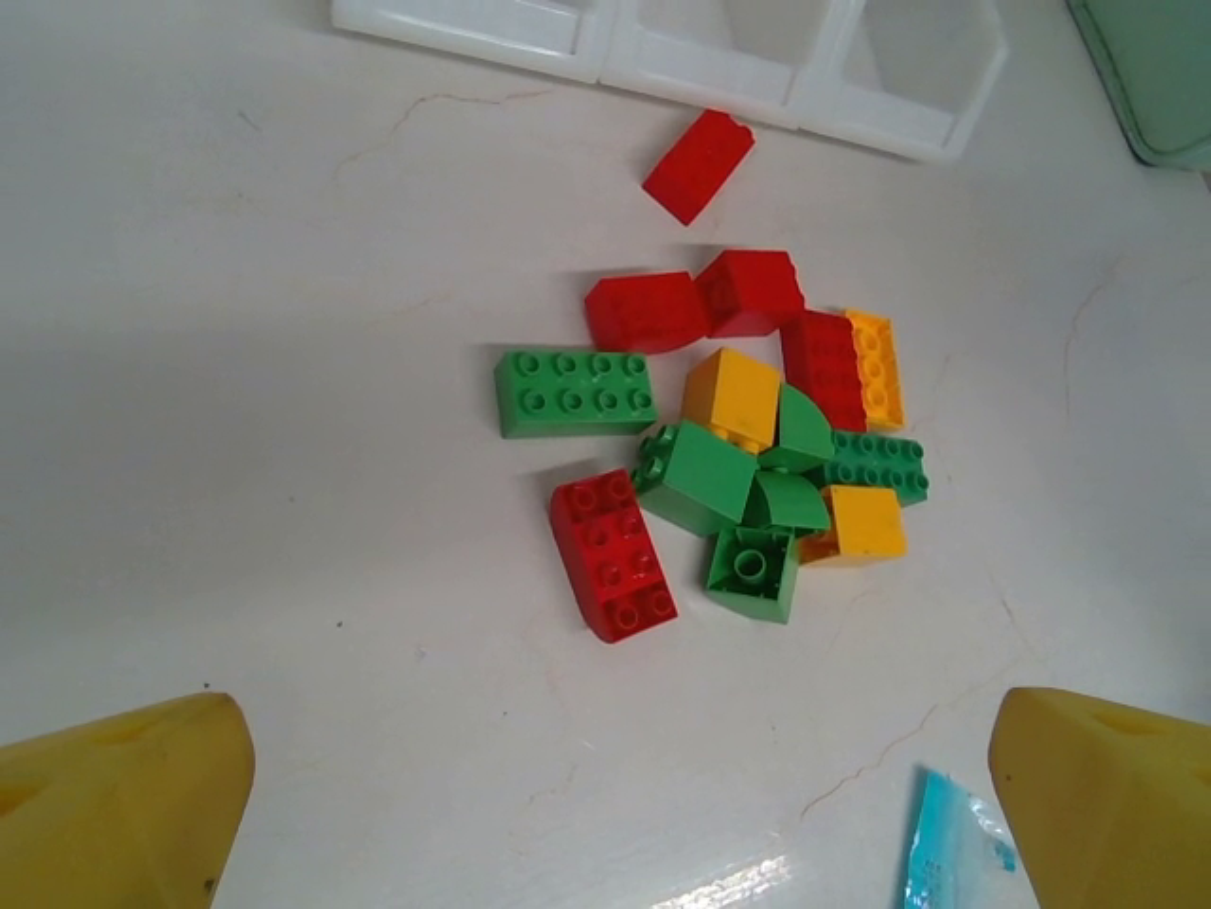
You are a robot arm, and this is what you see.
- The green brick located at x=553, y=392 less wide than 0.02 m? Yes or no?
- no
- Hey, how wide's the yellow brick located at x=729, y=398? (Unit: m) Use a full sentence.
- Measured across, the yellow brick located at x=729, y=398 comes to 0.04 m.
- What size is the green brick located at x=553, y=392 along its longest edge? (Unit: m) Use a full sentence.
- The true length of the green brick located at x=553, y=392, not its pixel size, is 0.06 m.
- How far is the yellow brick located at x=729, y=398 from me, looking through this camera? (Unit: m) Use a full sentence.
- Looking through the camera, the yellow brick located at x=729, y=398 is about 0.32 m away.
